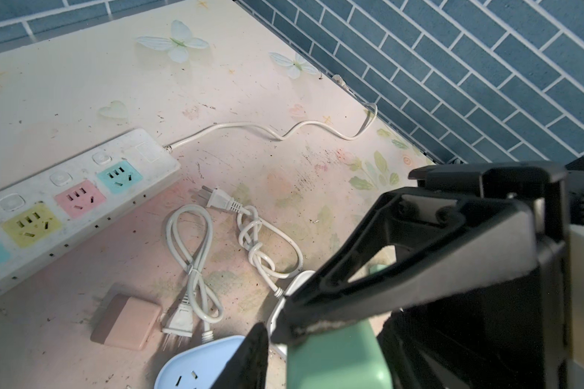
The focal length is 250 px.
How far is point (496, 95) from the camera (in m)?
0.537
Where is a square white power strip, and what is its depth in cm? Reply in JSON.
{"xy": [50, 210], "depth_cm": 25.7}
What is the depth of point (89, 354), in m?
0.243
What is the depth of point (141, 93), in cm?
38.9
